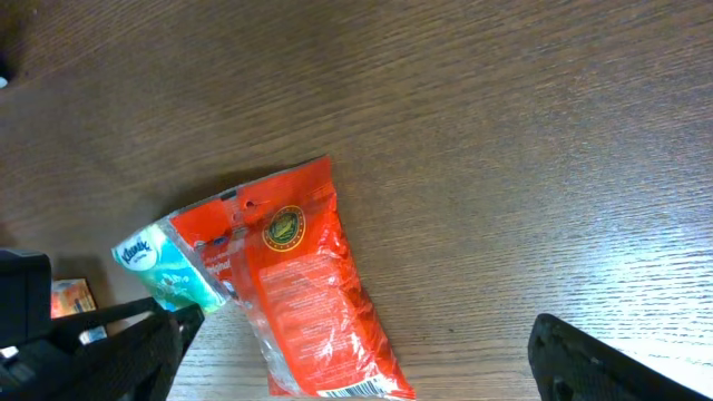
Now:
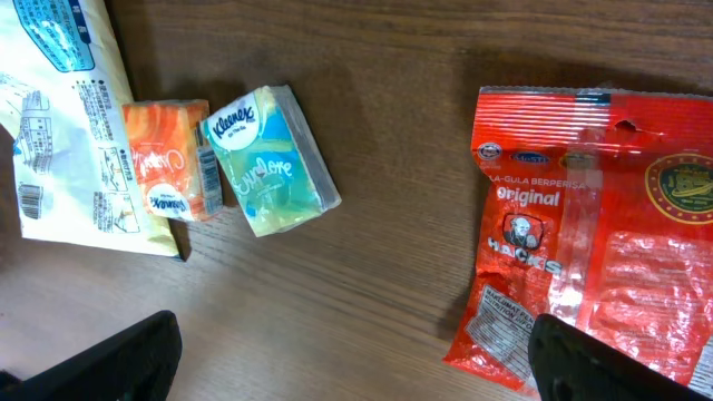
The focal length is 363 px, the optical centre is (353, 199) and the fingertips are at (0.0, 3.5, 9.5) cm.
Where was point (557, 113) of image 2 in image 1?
[216, 211]
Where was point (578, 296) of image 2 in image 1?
[266, 317]
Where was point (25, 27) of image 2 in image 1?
out of view
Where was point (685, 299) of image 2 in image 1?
[316, 294]
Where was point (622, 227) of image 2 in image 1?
[260, 266]
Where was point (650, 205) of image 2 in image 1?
[267, 248]
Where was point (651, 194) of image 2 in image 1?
[265, 241]
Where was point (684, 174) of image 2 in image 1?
[279, 221]
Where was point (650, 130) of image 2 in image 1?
[262, 201]
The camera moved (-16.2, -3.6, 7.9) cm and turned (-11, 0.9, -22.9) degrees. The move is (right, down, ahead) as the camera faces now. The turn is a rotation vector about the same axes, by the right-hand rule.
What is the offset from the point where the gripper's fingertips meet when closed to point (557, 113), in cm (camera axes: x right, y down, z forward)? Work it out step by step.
In image 1: (216, 211)
Lens distortion: small
Corrected for the turn = (216, 211) rotated by (11, -0.9, 22.9) degrees = (226, 85)
Parallax in x = 226 − 557 = -331 px
Pixels from centre = 226 − 353 = -127 px
Depth = (focal length × move right − pixels from centre × move ahead) / parallax = (363 × (-16.2) − (-127) × 7.9) / (-331) = (-5880.6 − (-1003.3)) / (-331) = -4877.3 / (-331) = 14.7 cm
Right of the camera = (x − centre x) × depth / focal length = (557 − 353) × 14.7 / 363 = 8.3 cm
Down from the camera = (y − centre y) × depth / focal length = (113 − 199) × 14.7 / 363 = -3.5 cm
Offset = (right, down, depth) − fingertips = (8.3, -3.5, 14.7) − (0.0, 3.5, 9.5) = (8.3, -7.0, 5.2) cm
Would the fingertips close on that exact spot? no
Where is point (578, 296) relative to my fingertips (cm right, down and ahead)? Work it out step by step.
In image 1: (266, 317)
Lens distortion: small
Corrected for the turn = (266, 317) rotated by (11, -0.9, 22.9) degrees = (238, 203)
Parallax in x = 238 − 578 = -340 px
Pixels from centre = 238 − 353 = -115 px
Depth = (focal length × move right − pixels from centre × move ahead) / parallax = (363 × (-16.2) − (-115) × 7.9) / (-340) = (-5880.6 − (-908.5)) / (-340) = -4972.1 / (-340) = 14.6 cm
Right of the camera ≈ 9.2 cm
Down from the camera ≈ 4.0 cm
Offset = (right, down, depth) − fingertips = (9.2, 4.0, 14.6) − (0.0, 3.5, 9.5) = (9.2, 0.5, 5.1) cm
Would the fingertips close on that exact spot? no
